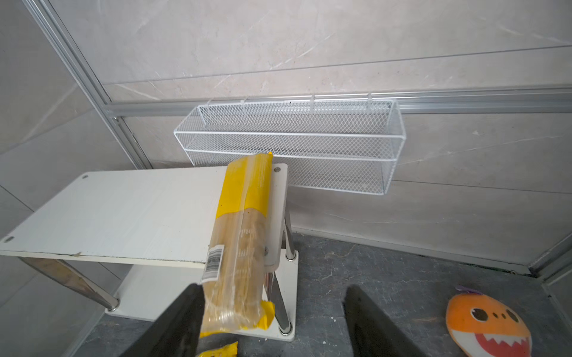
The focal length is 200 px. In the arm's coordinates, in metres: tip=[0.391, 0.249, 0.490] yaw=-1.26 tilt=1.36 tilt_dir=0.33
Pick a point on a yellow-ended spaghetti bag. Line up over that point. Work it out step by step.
Yellow-ended spaghetti bag: pixel (233, 275)
Going straight down, the gripper lands: below the picture
Error right in the picture ≈ -0.051 m
Error up in the picture ≈ 0.058 m
Picture right, in the arm's axes = (cos(yaw), sin(yaw)) = (cos(-1.26), sin(-1.26)) = (0.306, -0.952)
Picture up, in the arm's axes = (-sin(yaw), cos(yaw)) = (0.952, 0.306)
Move = error right * picture right + error up * picture up = -0.051 * (0.306, -0.952) + 0.058 * (0.952, 0.306) = (0.040, 0.066) m
Goal = tip + move = (0.391, 0.249) + (0.040, 0.066) = (0.431, 0.315) m
Length of the move = sqrt(0.040^2 + 0.066^2) = 0.077 m
Lined up before moving (within 0.02 m)? 0.077 >= 0.02, so no
